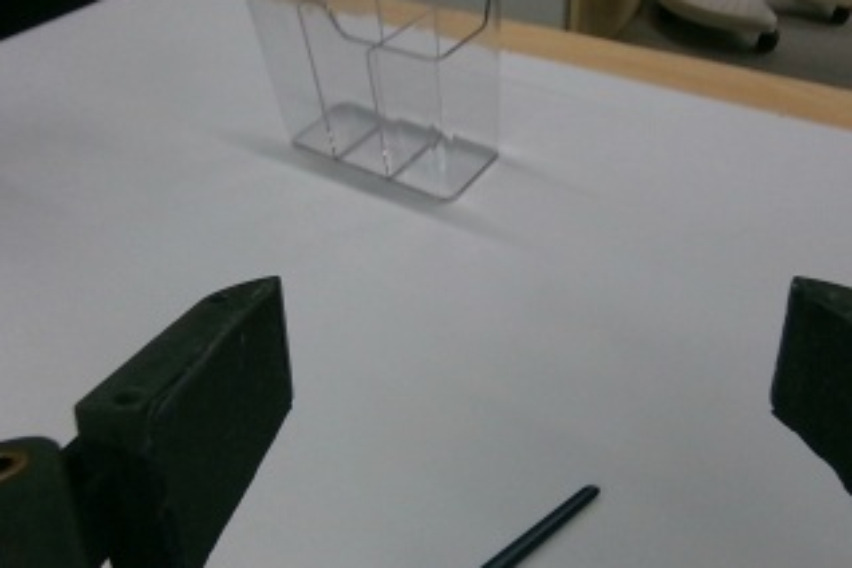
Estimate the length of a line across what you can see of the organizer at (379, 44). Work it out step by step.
Real span ≈ 13.3 cm
Edges: (268, 69), (499, 77)
Span in pixels = sqrt((499 - 268)^2 + (77 - 69)^2) = 231 px
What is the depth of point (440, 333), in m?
0.261
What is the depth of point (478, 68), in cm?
29.1
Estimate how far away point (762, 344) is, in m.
0.252
